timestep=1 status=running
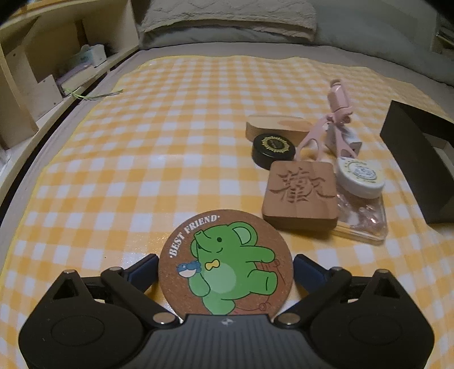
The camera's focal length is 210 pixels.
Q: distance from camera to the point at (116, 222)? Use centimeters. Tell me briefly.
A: Roughly 17.2 cm.
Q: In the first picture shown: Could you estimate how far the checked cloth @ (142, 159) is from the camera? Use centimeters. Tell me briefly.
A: 22.5 cm or so.
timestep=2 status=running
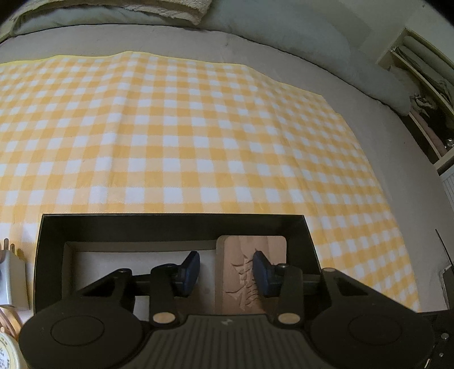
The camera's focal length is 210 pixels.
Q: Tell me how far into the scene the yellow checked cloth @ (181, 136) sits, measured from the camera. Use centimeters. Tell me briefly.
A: The yellow checked cloth @ (181, 136) sits about 25.2 cm away.
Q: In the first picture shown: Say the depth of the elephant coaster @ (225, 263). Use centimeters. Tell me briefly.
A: Close to 14.4 cm.
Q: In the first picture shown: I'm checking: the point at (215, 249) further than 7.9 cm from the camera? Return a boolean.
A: True
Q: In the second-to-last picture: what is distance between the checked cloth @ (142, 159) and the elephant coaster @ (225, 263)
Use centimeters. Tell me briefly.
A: Around 15.7 cm, point to point.
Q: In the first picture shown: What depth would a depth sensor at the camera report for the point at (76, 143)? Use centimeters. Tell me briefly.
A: Somewhere near 25.1 cm.
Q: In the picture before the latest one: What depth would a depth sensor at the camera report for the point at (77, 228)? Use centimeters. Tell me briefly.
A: It's 16.6 cm away.
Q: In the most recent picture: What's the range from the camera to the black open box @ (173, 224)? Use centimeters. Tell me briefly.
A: Roughly 13.8 cm from the viewpoint.
